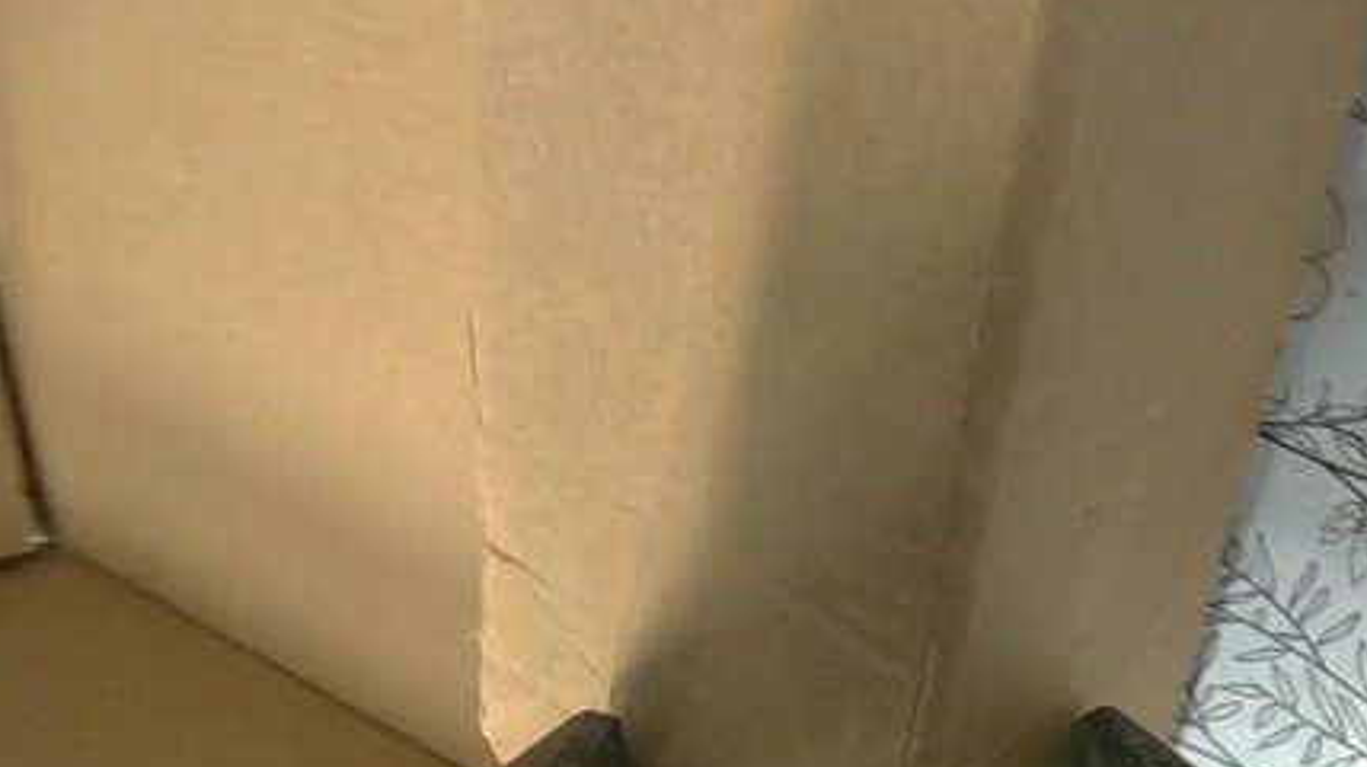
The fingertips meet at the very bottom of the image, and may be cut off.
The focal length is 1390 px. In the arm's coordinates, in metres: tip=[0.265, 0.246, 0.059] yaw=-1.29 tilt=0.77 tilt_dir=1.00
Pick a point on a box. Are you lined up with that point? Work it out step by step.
Box: at (554, 305)
Going straight down, the gripper lands at: (845, 738)
Error right in the image ≈ -0.021 m
Error up in the image ≈ 0.048 m
Image right, in the arm's axes = (cos(yaw), sin(yaw)) = (cos(-1.29), sin(-1.29)) = (0.277, -0.961)
Image up, in the arm's axes = (-sin(yaw), cos(yaw)) = (0.961, 0.277)
Move = error right × image right + error up × image up = -0.021 × (0.277, -0.961) + 0.048 × (0.961, 0.277) = (0.040, 0.033) m
Goal = tip + move = (0.265, 0.246) + (0.040, 0.033) = (0.305, 0.279) m
Length of the move = √(0.040² + 0.033²) = 0.052 m
Lined up (within 0.02 m)? 0.052 ≥ 0.02, so no
